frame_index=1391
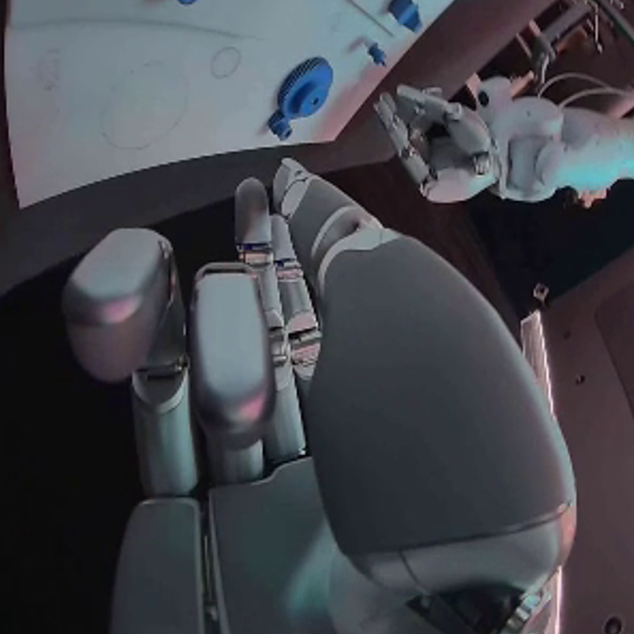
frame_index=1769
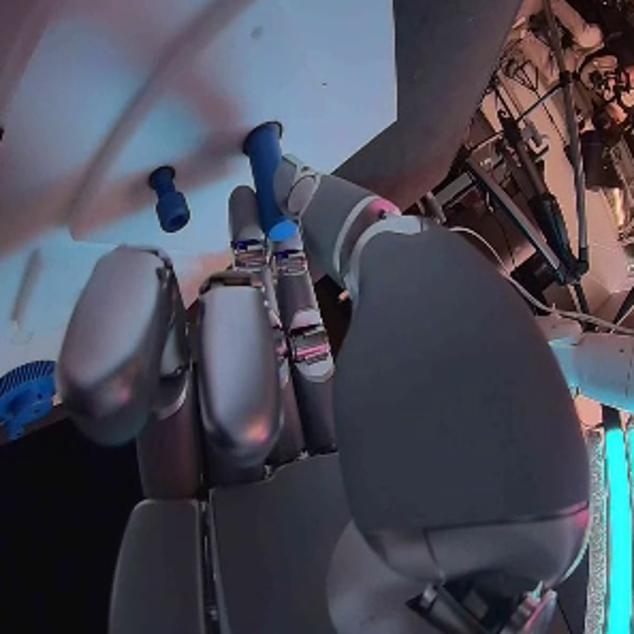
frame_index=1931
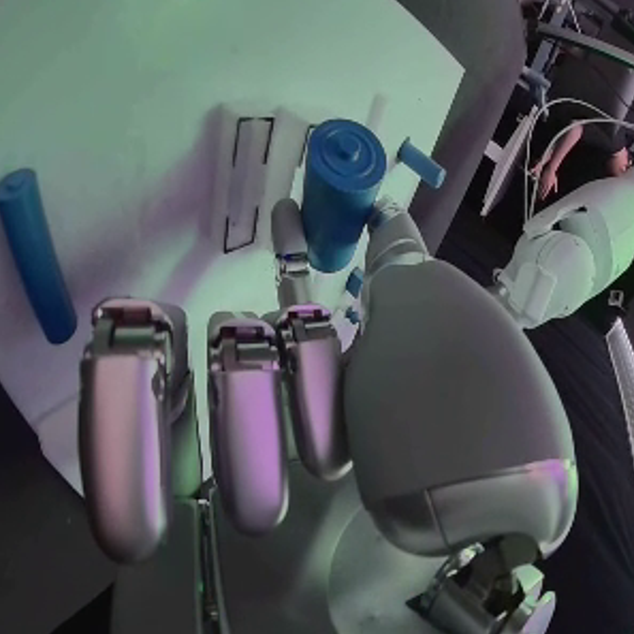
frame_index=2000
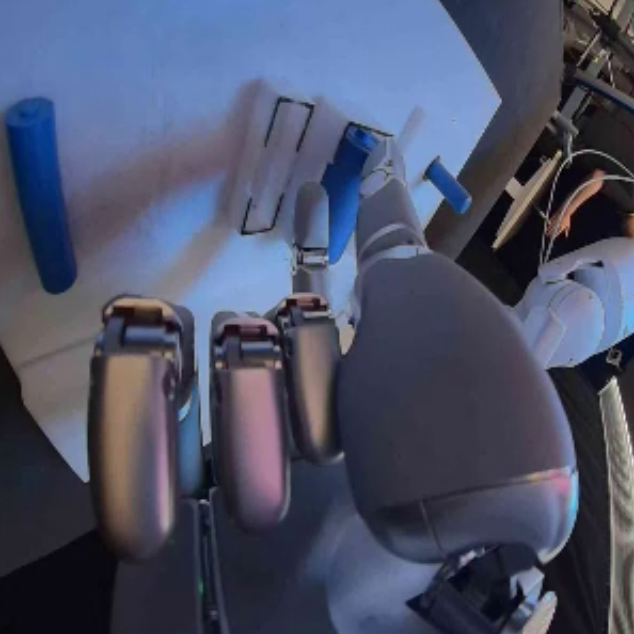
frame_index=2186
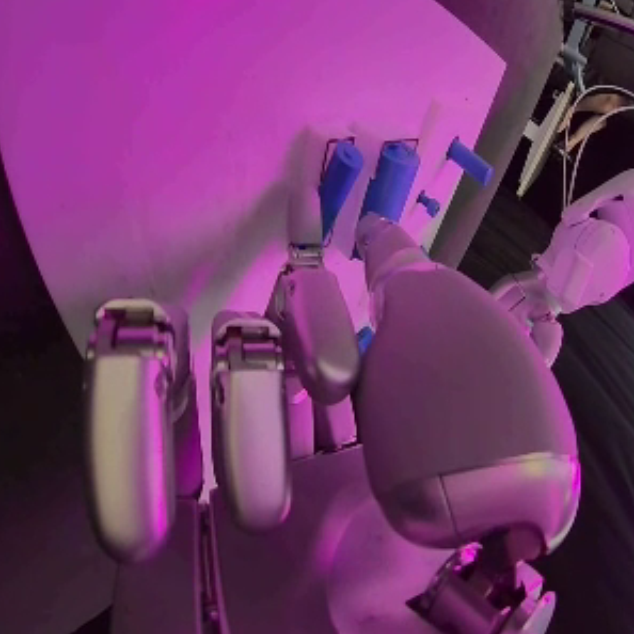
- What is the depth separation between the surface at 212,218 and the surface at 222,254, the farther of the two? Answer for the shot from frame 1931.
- about 21 mm
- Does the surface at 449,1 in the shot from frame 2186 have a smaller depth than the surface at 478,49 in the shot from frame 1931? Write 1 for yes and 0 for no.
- 1
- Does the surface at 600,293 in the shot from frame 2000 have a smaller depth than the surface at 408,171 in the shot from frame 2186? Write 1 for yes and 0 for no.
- 0
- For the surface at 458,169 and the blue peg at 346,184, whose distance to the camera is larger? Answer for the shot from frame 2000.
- the surface at 458,169
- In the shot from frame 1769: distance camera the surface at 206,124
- about 105 mm
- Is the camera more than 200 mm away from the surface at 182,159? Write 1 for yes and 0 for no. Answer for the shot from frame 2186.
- 0
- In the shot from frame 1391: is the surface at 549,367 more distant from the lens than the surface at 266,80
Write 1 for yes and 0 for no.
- 1
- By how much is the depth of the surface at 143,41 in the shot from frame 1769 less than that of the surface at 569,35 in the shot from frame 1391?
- 735 mm
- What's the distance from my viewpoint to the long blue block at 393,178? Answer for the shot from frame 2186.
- about 141 mm
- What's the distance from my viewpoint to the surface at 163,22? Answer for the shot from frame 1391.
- about 115 mm
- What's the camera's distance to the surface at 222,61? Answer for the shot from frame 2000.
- about 81 mm
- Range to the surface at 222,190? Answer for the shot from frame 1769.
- about 153 mm
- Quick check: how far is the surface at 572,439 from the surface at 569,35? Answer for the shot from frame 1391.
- about 2086 mm
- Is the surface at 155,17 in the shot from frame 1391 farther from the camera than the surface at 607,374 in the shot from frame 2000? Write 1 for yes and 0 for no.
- 0
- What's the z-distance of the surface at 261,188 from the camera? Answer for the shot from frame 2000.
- about 122 mm
